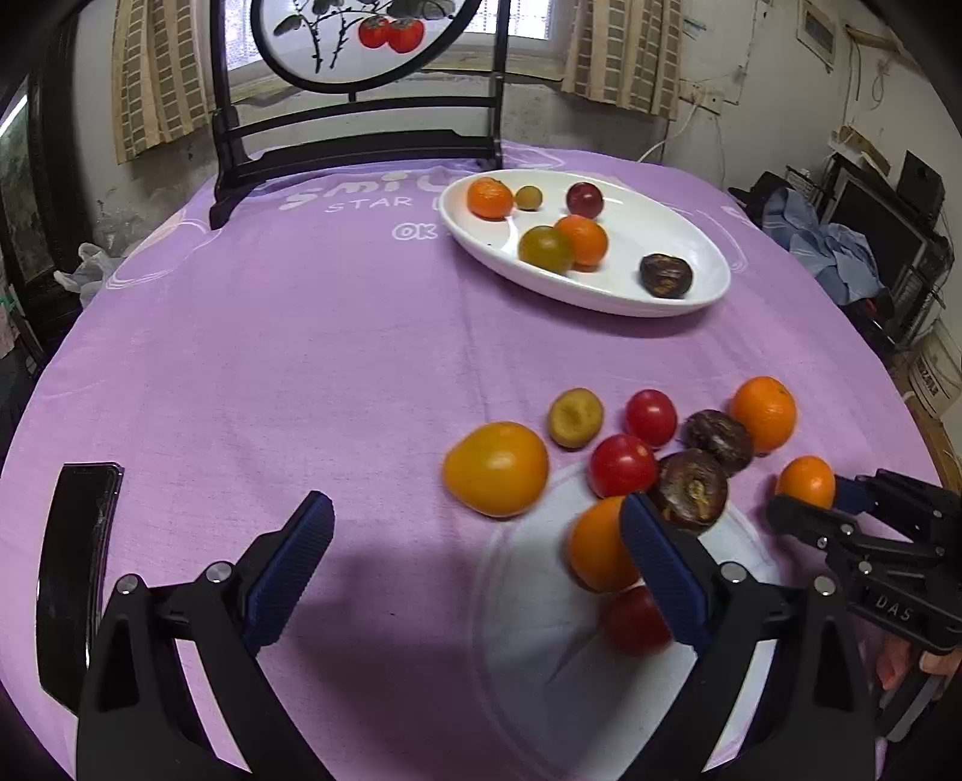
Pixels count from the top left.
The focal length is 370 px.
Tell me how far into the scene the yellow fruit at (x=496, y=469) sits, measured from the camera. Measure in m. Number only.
0.130

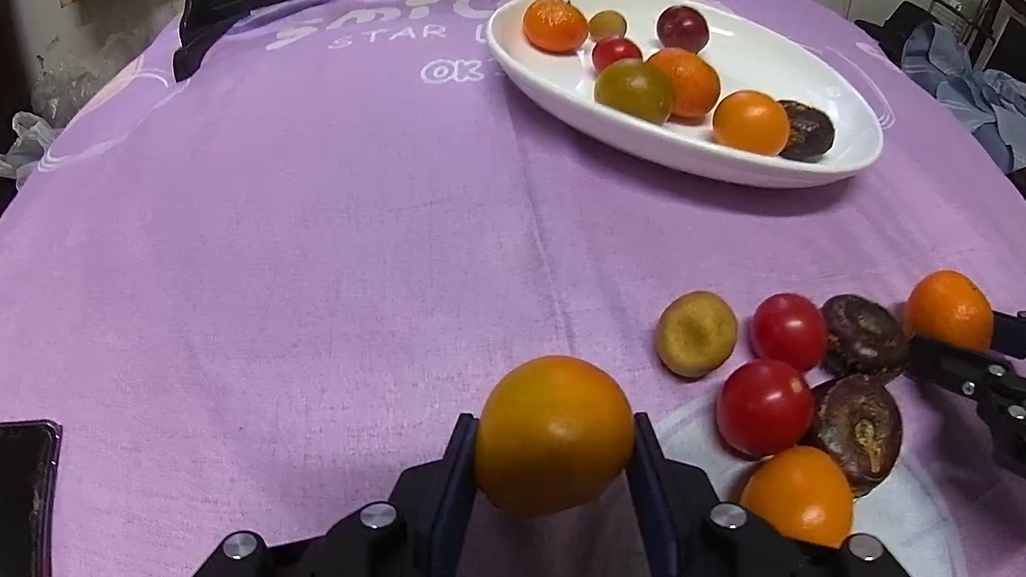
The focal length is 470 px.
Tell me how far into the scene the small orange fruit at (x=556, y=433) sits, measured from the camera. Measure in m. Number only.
0.096

